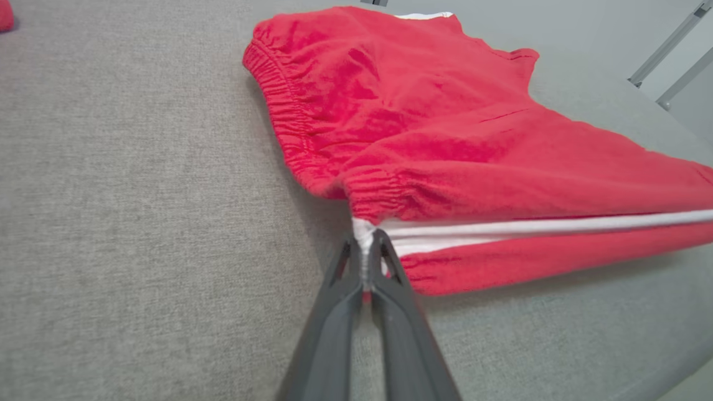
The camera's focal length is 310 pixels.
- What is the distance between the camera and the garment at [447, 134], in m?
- 0.189m
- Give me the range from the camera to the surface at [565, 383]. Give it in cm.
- 15.0cm
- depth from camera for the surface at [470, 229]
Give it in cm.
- 12.5cm
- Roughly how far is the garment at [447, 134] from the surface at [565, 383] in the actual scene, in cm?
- 15.4cm
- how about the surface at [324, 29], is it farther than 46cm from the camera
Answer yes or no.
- No
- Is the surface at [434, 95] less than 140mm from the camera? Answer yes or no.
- No
